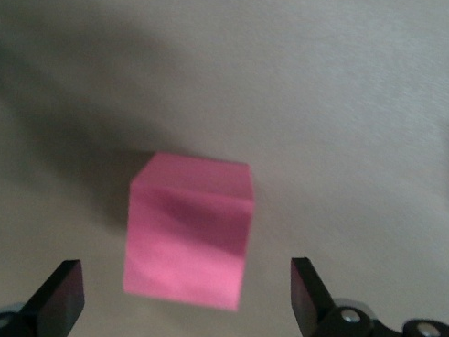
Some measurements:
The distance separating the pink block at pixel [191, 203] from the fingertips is 1.1 in.
